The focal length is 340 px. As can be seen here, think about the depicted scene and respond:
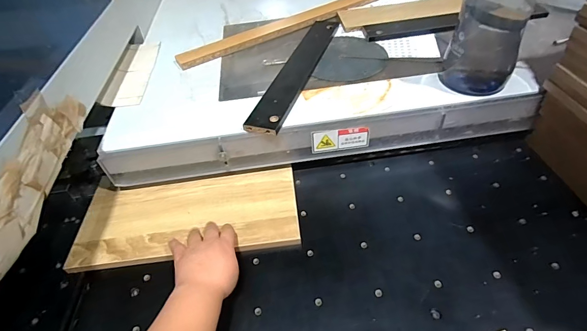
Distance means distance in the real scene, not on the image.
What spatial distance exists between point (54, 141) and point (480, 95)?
65.4 cm

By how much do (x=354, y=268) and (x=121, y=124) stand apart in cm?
46.9

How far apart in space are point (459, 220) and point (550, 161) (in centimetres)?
20.5

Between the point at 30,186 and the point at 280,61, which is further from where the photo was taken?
the point at 280,61

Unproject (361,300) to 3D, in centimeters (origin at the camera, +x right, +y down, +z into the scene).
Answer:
(9.2, 18.3, 46.3)

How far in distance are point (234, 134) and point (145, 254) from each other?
0.775ft

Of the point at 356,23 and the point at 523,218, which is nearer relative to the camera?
the point at 523,218

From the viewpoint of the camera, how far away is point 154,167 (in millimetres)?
591

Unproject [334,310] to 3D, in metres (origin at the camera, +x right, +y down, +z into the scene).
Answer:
(0.055, 0.194, 0.456)

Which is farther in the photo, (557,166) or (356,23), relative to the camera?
(356,23)

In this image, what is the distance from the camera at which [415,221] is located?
0.54 m

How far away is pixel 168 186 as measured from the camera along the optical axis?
2.032 ft

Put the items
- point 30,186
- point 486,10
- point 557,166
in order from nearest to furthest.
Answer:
point 30,186, point 486,10, point 557,166

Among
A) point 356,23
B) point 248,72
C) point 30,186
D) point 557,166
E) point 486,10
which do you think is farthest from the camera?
point 356,23

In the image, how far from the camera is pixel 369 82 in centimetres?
62.3

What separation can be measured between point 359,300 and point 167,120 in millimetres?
436

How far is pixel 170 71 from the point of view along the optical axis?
0.72m

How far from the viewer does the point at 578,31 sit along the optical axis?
1.569 ft

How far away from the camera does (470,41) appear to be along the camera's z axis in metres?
0.53

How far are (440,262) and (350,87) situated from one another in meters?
0.33

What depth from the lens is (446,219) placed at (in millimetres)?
539

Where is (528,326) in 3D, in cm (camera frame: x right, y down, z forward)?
(29.1, 19.9, 42.0)

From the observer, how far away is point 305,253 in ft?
1.70
